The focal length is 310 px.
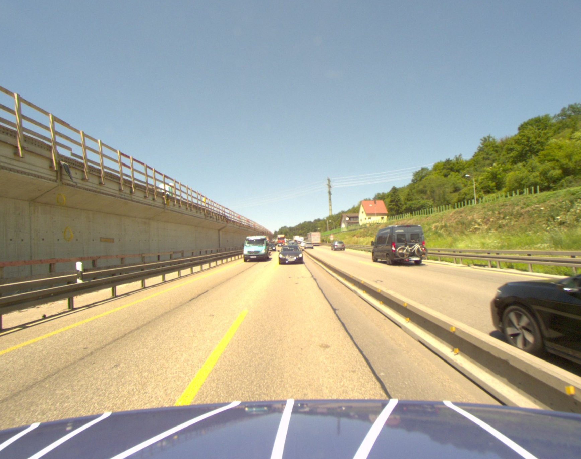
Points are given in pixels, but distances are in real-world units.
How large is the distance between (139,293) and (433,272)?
1320 centimetres

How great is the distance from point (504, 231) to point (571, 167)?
26.3 meters

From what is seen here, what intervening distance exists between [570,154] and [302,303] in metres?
55.8

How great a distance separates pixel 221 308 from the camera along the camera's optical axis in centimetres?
803

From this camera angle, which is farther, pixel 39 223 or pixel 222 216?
pixel 222 216

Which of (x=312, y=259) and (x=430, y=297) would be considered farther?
(x=312, y=259)

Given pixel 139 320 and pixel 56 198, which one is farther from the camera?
pixel 56 198

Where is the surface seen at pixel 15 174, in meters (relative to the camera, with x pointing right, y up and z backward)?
(-8.63, 1.71, -9.72)

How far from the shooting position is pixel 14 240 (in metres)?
10.7

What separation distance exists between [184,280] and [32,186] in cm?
688

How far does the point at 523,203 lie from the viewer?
34.5 meters

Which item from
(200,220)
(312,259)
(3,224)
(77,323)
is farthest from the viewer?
(200,220)

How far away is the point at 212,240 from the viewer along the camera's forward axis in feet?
121

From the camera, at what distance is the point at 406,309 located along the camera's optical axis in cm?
520

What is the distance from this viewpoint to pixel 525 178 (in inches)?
1919

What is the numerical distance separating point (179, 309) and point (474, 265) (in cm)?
1635

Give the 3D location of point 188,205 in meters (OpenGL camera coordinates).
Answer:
(-8.36, 1.91, -25.29)

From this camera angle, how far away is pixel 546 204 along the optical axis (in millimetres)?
30208

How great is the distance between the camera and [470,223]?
3835cm

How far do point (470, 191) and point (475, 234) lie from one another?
31265mm

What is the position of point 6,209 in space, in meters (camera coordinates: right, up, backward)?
(-9.70, 0.65, -10.50)

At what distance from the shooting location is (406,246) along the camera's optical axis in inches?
682

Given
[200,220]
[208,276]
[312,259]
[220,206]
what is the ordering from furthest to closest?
[220,206], [200,220], [312,259], [208,276]
